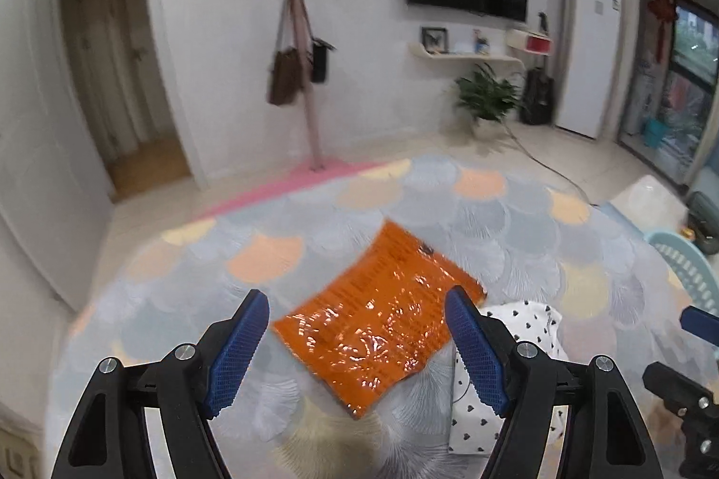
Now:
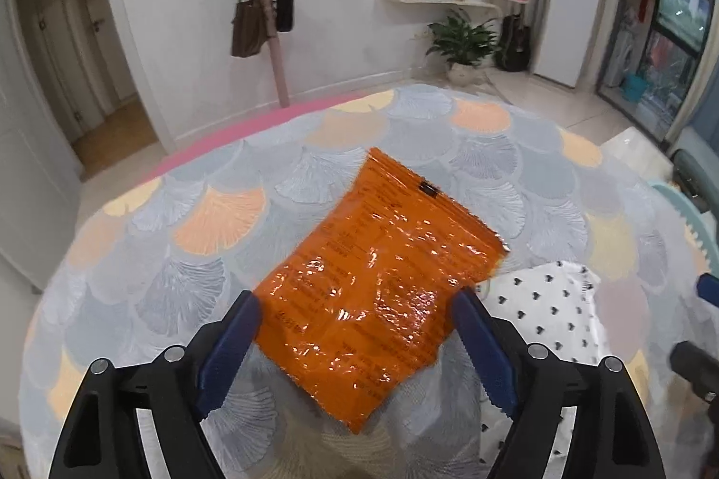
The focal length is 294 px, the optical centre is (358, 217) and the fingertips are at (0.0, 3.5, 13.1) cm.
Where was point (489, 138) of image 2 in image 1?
[483, 203]
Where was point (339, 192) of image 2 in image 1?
[360, 245]
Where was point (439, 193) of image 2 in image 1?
[434, 252]
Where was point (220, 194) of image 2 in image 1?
[266, 238]
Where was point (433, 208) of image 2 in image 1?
[429, 262]
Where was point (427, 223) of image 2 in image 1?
[423, 273]
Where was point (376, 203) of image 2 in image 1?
[387, 257]
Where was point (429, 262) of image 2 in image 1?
[424, 298]
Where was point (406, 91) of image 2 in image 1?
[420, 161]
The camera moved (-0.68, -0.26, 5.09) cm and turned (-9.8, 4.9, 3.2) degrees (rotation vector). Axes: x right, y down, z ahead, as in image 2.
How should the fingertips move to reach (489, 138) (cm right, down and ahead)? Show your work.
Same point in image 1: (483, 203)
Lens distortion: too large to triangulate
Estimated depth ~ 18.8 cm
Right of the camera ~ 9.3 cm
Down from the camera ~ -5.6 cm
From the fingertips = (right, down, depth) - fingertips = (9.3, -5.6, 18.8) - (0.0, 3.5, 13.1) = (9.3, -9.1, 5.7) cm
Is that point where the fingertips would close? no
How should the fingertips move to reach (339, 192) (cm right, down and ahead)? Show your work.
Same point in image 1: (360, 245)
Lens distortion: small
Corrected for the turn = (360, 245) rotated by (9.8, -4.9, -3.2) degrees = (335, 195)
Shift in x = 335 - 339 = -4 px, too small to triangulate
Estimated depth ~ 16.0 cm
Right of the camera = (x - centre x) * depth / focal length = (339 - 358) * 16.0 / 294 = -1.0 cm
Down from the camera = (y - centre y) * depth / focal length = (192 - 217) * 16.0 / 294 = -1.4 cm
From the fingertips = (right, down, depth) - fingertips = (-1.0, -1.4, 16.0) - (0.0, 3.5, 13.1) = (-1.0, -4.9, 2.9) cm
Is that point where the fingertips would close? no
